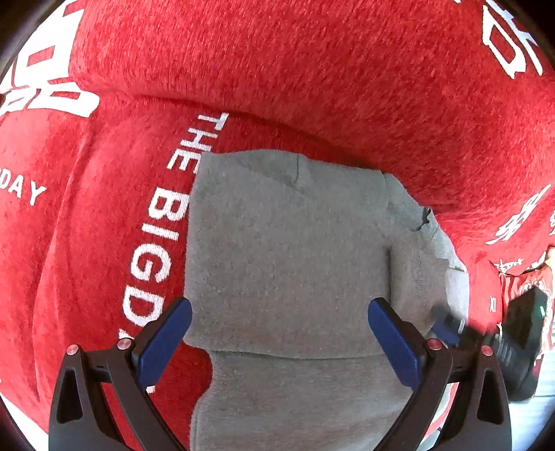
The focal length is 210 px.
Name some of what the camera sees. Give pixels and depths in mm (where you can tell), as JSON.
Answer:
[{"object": "green light", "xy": [542, 311]}, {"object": "red plush blanket", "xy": [312, 87]}, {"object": "small grey garment", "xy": [288, 250], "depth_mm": 189}]

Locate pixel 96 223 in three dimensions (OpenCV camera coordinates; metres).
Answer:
(-0.164, -0.011, 0.142)

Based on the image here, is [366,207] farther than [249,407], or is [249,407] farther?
[366,207]

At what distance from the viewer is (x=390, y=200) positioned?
9.75 inches

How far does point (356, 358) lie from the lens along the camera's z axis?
0.607 feet

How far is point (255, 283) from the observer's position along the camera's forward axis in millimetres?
167

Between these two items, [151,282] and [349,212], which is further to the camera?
[349,212]

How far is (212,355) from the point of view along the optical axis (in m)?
0.139

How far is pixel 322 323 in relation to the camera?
18.0 cm

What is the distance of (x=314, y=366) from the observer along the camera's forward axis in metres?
0.168

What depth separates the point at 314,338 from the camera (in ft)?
0.568

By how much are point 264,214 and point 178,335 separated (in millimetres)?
123

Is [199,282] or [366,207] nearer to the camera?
[199,282]

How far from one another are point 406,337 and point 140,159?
0.244 meters

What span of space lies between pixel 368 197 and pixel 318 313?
14.8cm

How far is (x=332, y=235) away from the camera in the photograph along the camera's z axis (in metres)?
0.216

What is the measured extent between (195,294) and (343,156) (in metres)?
0.215

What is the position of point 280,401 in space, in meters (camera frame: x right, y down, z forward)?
(0.002, 0.141, 0.141)
